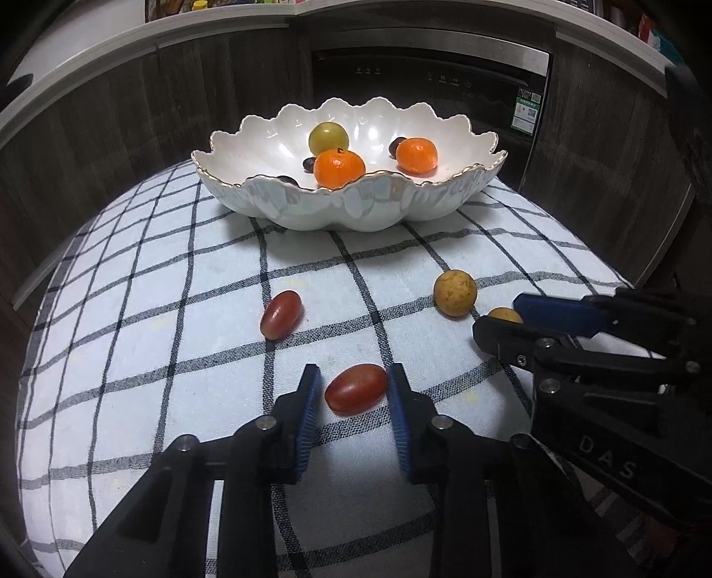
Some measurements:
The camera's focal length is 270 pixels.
### Could you estimate how far the surface at (159, 382) is from the camera? Round it. Tell me briefly.
Roughly 13 cm.

### Estimate how far from the lens the surface at (415, 333) is. Round it. Tell me briefly.
I'd estimate 15 cm.

### What's farther from the viewpoint: the surface at (269, 159) or the surface at (265, 275)? Tell me briefly.
The farther one is the surface at (269, 159).

### distance from camera to the surface at (525, 182)? Round it. Tell me briefly.
About 42 cm from the camera.

### What's the camera depth reading for the surface at (158, 132)? Round it. Tell me briefly.
About 41 cm.

### Depth to the surface at (297, 506), please. Round it. Tell me briefly.
Depth: 9 cm.

